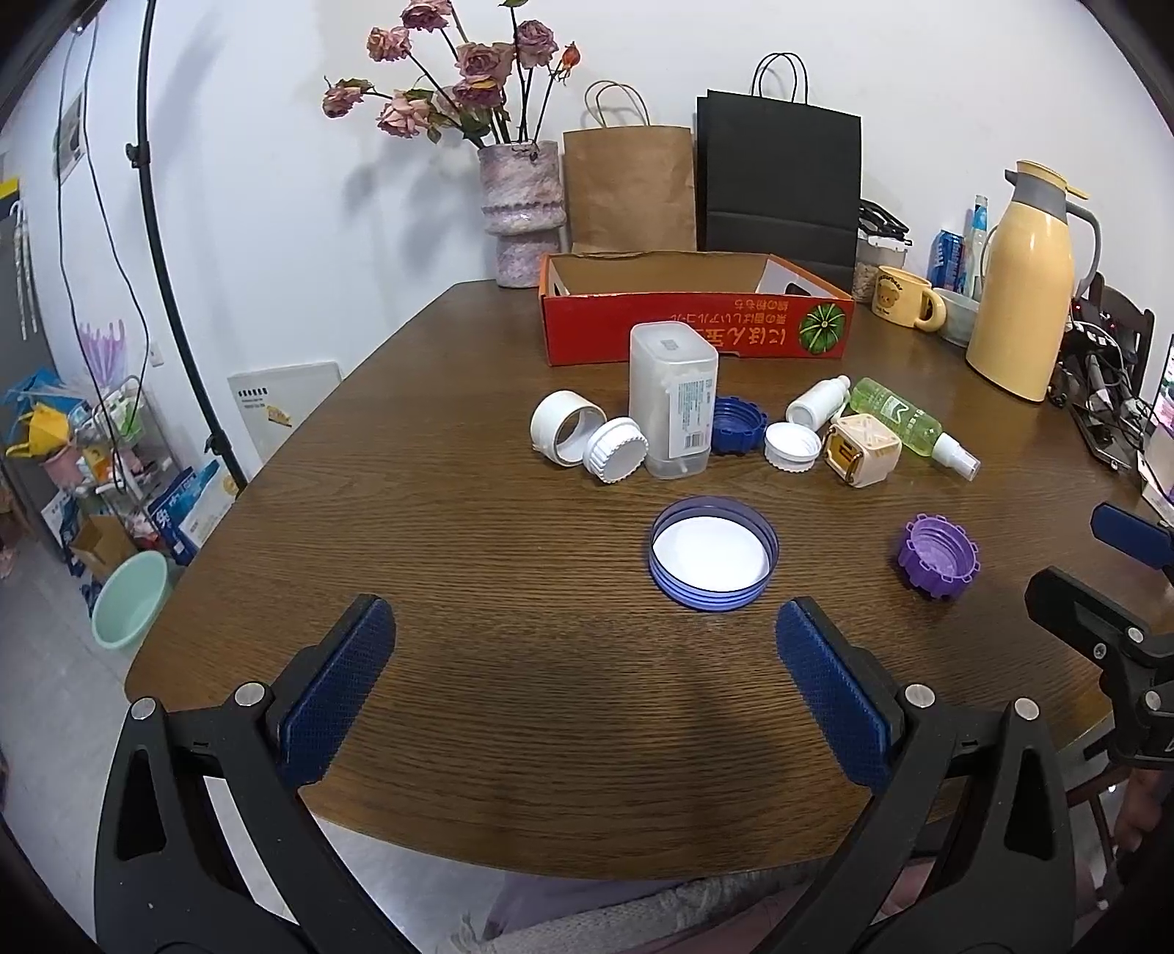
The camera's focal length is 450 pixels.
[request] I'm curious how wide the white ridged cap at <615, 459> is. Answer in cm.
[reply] 3.8
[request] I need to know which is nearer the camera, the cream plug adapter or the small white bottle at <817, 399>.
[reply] cream plug adapter
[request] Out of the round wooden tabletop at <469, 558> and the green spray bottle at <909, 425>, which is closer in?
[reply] round wooden tabletop
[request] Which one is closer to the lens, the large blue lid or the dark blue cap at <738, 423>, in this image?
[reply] large blue lid
